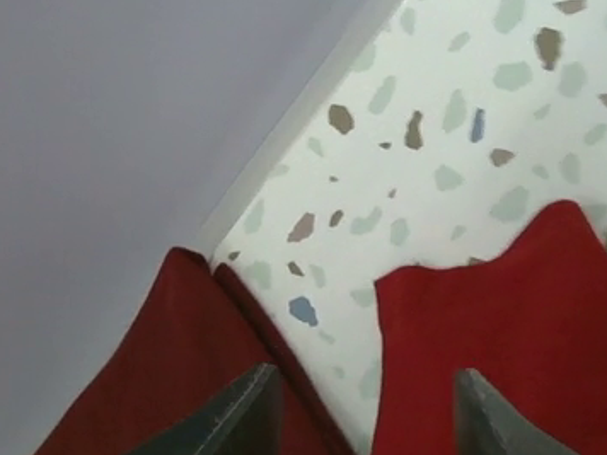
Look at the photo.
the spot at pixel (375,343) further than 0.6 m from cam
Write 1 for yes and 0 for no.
0
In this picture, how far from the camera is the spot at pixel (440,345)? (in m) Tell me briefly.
Depth: 0.275 m.
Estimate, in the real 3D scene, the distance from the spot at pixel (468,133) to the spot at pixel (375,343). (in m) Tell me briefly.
Close to 0.109 m.
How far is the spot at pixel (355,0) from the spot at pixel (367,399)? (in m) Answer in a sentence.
My estimate is 0.207 m.
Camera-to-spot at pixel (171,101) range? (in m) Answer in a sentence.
I'd say 0.354 m.
